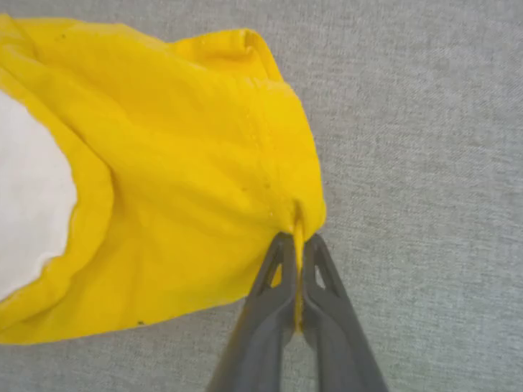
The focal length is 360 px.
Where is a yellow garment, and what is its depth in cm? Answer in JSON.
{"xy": [173, 118], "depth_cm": 11.6}
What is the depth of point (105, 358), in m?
0.14
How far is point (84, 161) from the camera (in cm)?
11.8
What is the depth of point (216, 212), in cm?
11.6
